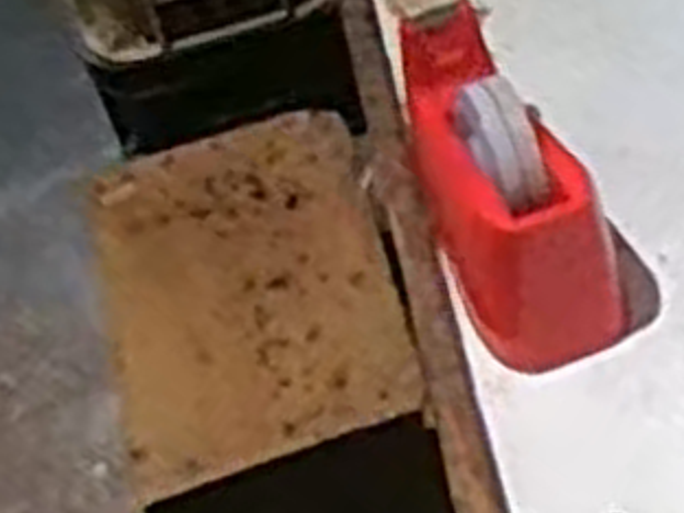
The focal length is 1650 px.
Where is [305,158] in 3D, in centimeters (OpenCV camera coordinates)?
(-2.4, -6.6, 112.4)

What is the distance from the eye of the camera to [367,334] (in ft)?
3.35

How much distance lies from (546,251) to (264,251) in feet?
0.99

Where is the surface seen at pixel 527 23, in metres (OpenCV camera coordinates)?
(0.115, -0.145, 1.017)

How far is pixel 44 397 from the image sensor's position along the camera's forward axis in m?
1.23

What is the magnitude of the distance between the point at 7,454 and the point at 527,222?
530 millimetres

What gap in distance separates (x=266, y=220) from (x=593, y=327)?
31.7cm

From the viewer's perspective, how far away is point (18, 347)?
1290mm

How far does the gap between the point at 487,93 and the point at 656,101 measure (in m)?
0.14

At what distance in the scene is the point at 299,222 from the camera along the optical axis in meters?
1.08

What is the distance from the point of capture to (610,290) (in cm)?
83.4

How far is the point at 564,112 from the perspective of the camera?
3.091ft

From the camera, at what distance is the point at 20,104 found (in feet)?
4.66

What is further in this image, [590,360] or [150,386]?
[150,386]

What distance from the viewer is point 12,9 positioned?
148.8 centimetres

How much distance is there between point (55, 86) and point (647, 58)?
60.6 centimetres

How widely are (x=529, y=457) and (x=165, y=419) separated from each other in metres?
0.28

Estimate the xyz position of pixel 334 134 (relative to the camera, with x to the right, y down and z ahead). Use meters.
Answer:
(-0.005, -0.083, 1.129)

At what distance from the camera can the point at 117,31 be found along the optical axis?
1.24 meters
